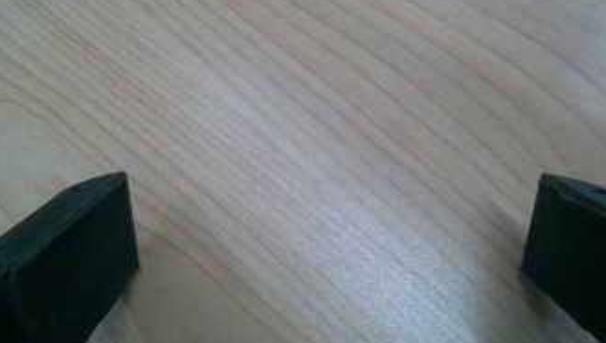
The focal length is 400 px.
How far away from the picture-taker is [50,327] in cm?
6.0

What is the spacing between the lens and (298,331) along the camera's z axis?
91 millimetres

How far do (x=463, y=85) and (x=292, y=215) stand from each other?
0.215 feet

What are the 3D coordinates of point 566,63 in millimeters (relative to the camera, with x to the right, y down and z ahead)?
(82, -34, 125)

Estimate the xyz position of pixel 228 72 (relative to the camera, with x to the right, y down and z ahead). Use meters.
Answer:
(-0.023, -0.030, 0.121)

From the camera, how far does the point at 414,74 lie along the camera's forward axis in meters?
0.12

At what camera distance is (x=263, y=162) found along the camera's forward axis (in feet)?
0.36

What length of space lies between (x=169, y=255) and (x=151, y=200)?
1.6 cm

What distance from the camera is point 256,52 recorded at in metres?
0.12

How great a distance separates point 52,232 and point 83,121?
6.2cm

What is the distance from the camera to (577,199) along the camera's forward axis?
0.07 meters

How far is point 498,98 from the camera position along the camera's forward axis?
0.12 meters

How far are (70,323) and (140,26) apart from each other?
0.10 meters

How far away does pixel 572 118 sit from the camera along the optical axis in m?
0.12

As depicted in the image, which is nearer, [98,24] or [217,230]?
[217,230]

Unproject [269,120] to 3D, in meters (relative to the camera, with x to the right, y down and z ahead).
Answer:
(-0.010, -0.015, 0.114)

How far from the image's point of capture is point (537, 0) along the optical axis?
13.6cm

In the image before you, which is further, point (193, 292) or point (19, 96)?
point (19, 96)

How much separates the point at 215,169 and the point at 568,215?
0.08 m

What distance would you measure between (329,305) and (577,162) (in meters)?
0.08

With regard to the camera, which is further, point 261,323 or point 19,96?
point 19,96
